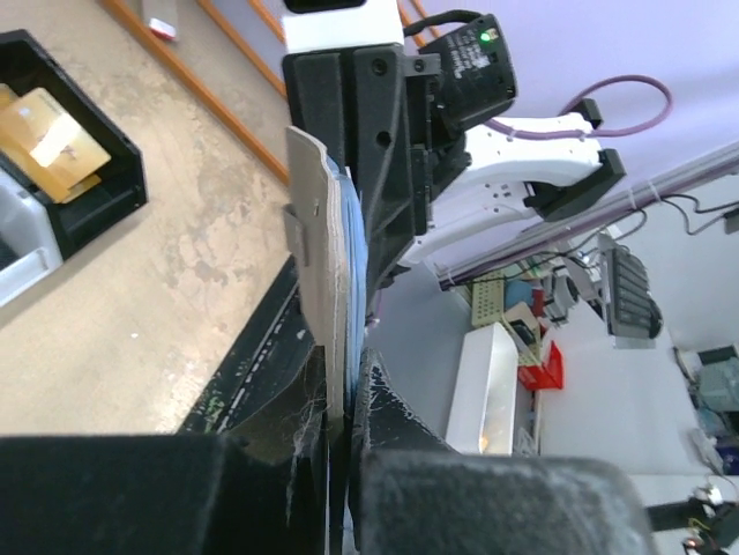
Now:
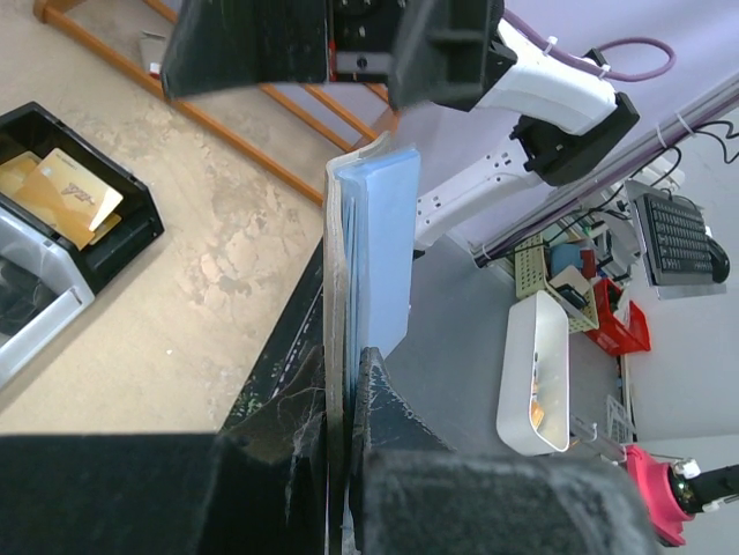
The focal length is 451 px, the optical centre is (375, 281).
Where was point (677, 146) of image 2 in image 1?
[644, 210]
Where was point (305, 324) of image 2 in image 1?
[276, 324]
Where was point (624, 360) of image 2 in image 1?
[538, 395]
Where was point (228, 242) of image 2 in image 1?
[209, 225]
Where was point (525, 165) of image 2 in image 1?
[525, 201]
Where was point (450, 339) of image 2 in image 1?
[411, 358]
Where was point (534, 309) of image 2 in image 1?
[490, 339]
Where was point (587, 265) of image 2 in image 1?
[537, 304]
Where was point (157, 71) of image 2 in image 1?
[157, 27]
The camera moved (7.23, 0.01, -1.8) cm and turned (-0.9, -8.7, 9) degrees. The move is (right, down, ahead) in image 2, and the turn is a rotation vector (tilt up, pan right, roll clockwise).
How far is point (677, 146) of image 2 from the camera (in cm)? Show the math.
Match in image 1: (644, 210)
Lens distortion: small
Corrected for the turn = (644, 210) rotated by (0.9, 8.7, -9) degrees = (730, 143)
Disparity in x = 730 - 677 = 53 px
Pixels from centre = 730 - 375 = 355 px
Depth = (focal length * move right - pixels from centre * move ahead) / disparity = (451 * 7.23 - 355 * (-1.8)) / 53 = (3260.73 - (-639)) / 53 = 3899.73 / 53 = 73.6 cm
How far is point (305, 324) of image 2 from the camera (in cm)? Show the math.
Match in image 1: (276, 324)
Lens distortion: small
Corrected for the turn = (276, 324) rotated by (0.9, 8.7, -9) degrees = (353, 325)
Disparity in x = 353 - 305 = 48 px
Pixels from centre = 353 - 375 = -22 px
Depth = (focal length * move right - pixels from centre * move ahead) / disparity = (451 * 7.23 - (-22) * (-1.8)) / 48 = (3260.73 - 39.6) / 48 = 3221.13 / 48 = 67.1 cm
